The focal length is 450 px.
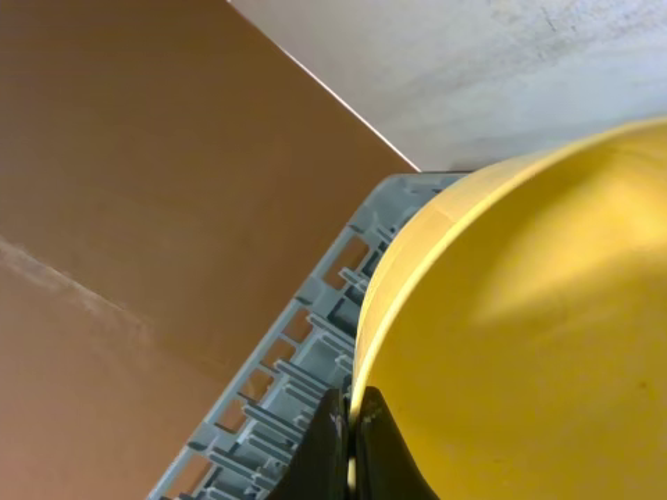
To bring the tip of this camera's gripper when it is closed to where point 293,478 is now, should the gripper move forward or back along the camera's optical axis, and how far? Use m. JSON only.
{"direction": "back", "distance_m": 0.035}

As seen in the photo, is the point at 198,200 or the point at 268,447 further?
the point at 198,200

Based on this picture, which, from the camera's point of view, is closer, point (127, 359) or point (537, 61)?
point (537, 61)

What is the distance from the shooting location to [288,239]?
649 millimetres

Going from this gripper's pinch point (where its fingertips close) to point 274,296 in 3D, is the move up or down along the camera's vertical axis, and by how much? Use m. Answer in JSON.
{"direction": "down", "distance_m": 0.033}

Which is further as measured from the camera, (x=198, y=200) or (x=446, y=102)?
(x=198, y=200)

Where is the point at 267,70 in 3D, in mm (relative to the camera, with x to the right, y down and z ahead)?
(-89, -245, 618)

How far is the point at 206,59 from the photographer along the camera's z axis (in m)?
0.601

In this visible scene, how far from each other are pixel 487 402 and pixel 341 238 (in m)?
0.348

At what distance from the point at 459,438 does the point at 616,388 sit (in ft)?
0.174

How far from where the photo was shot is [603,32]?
256 mm

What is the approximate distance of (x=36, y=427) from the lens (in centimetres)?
60.9

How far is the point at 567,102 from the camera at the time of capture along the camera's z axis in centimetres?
33.2

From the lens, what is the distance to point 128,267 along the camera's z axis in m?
0.611

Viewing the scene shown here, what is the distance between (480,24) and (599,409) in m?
0.287

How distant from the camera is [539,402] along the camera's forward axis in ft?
0.474

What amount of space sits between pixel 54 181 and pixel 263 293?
0.980ft

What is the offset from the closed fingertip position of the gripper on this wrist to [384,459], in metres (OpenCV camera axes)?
(0.003, -0.004, -0.032)

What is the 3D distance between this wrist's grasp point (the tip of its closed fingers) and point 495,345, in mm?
68

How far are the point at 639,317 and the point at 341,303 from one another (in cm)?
35.3

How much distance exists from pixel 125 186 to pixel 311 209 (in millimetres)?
246

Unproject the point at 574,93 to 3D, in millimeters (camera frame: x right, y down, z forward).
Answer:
(176, -114, 319)

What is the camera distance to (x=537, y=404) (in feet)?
0.474

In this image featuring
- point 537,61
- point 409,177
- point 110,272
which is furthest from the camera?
point 110,272

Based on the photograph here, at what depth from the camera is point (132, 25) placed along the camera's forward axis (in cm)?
57.8

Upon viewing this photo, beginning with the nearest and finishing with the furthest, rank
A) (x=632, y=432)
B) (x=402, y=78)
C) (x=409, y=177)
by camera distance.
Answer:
1. (x=632, y=432)
2. (x=409, y=177)
3. (x=402, y=78)

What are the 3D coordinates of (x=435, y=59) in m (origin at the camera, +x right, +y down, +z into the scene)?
(0.093, -0.174, 0.405)
